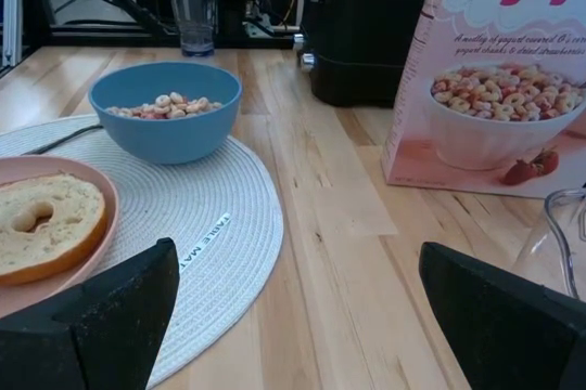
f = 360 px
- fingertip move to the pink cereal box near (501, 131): Right 188 mm, then up 0 mm, then forward 212 mm.
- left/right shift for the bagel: Left 203 mm.
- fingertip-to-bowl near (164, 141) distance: 253 mm.
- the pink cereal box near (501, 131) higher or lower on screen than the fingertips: Higher.
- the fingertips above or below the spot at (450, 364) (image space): Above.
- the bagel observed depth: 276 mm.
